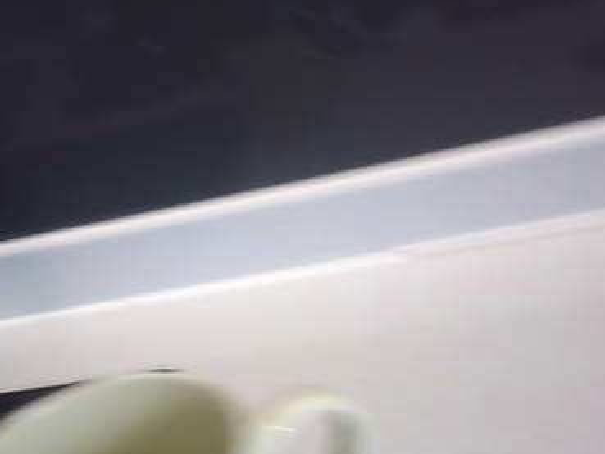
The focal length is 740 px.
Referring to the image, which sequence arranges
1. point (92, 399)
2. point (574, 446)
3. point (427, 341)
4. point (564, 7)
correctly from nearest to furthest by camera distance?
point (92, 399) → point (574, 446) → point (427, 341) → point (564, 7)

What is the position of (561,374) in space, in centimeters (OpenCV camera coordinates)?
(11.5, 6.6, 34.2)

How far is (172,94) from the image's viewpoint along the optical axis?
1.561 ft

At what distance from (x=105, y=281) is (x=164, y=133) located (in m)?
0.108

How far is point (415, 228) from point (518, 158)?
7.2 centimetres

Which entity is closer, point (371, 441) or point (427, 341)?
point (371, 441)

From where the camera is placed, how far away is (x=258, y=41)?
46.4 centimetres

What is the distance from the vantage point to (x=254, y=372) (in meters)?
0.392

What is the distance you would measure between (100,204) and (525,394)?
0.303 meters

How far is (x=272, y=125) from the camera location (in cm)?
48.1

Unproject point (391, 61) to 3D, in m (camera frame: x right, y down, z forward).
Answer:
(0.053, -0.099, 0.467)

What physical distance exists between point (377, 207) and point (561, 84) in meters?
0.128

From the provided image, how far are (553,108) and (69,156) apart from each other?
12.08 inches

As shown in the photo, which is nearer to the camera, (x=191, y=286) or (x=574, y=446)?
(x=574, y=446)

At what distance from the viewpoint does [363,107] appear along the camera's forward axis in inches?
18.75

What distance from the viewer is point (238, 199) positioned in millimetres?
488

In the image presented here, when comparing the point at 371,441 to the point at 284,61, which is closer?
the point at 371,441

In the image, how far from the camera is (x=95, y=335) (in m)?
0.471

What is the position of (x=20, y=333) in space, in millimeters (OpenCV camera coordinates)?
(-195, 73, 498)

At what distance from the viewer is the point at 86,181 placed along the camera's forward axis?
0.497 meters

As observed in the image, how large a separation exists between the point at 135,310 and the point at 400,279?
6.99 inches

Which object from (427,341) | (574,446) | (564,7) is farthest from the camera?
(564,7)

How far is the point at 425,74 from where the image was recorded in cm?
46.9
